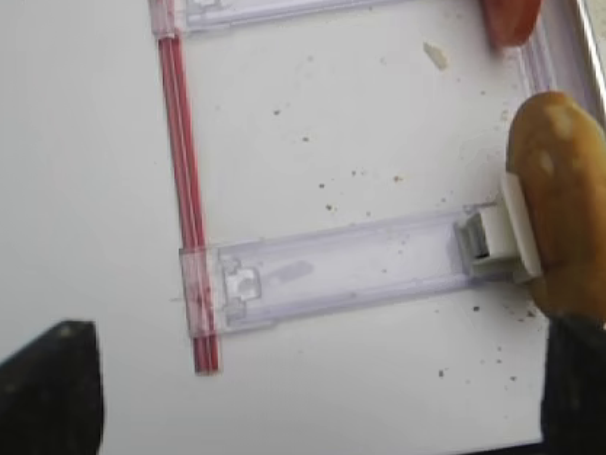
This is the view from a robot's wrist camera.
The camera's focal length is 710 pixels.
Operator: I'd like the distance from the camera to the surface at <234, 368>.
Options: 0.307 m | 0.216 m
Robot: 0.307 m
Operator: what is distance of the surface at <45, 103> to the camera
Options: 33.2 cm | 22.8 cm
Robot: 33.2 cm
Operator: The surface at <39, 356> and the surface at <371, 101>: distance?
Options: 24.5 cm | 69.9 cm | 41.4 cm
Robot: 24.5 cm
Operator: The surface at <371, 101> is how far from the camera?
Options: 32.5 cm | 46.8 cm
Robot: 32.5 cm
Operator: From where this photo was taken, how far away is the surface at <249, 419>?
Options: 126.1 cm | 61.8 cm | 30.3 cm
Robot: 30.3 cm
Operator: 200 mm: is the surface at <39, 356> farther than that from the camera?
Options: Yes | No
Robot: No
